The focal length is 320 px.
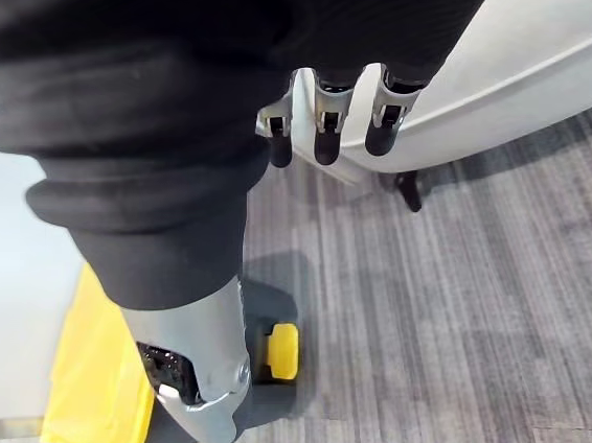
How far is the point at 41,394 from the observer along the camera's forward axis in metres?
0.594

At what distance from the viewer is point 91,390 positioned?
478 millimetres

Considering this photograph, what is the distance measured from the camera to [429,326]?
614mm

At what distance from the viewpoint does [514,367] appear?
0.518 meters

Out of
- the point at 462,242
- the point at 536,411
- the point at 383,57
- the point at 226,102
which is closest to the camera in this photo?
the point at 226,102

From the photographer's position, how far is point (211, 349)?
74mm

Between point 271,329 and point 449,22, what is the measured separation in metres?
0.773

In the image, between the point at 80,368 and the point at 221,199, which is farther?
the point at 80,368

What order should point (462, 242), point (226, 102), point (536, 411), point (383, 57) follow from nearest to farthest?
point (226, 102)
point (383, 57)
point (536, 411)
point (462, 242)

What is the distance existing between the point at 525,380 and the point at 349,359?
0.305m

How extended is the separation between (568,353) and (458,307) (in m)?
0.158

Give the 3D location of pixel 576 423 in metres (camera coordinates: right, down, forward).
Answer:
(0.395, 0.285, 0.451)

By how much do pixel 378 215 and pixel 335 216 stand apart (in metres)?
0.121

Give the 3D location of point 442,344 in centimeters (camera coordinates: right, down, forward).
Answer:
(26.7, 22.4, 58.9)

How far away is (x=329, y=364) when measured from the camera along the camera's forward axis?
0.709 m

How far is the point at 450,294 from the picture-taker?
0.610 m

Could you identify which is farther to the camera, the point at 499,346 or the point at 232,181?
the point at 499,346

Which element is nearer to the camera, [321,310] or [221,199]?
[221,199]

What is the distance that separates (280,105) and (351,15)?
7.4 centimetres

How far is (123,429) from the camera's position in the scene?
0.397m

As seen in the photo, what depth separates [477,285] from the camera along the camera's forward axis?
0.587 m

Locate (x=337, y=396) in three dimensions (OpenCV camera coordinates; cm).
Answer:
(8.7, 37.3, 67.4)

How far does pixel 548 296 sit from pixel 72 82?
0.660 metres
